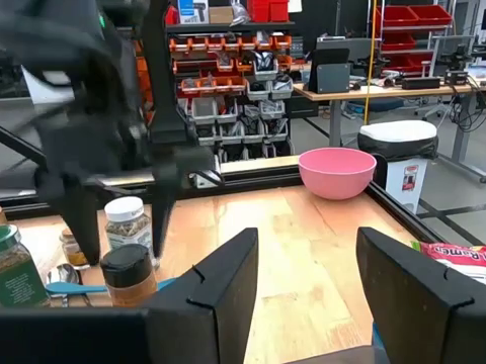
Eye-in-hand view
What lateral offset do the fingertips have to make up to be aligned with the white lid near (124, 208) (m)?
It comes to 0.199 meters left.
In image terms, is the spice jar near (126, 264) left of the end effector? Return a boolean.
True
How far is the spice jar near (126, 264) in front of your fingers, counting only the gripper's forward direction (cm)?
That'd be 16.2 centimeters.
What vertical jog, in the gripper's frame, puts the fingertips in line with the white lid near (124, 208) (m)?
It's 0.117 meters down.
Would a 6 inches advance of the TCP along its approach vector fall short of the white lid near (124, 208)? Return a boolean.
True
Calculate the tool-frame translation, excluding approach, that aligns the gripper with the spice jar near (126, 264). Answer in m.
You'd move 0.149 meters left and 0.121 meters down.
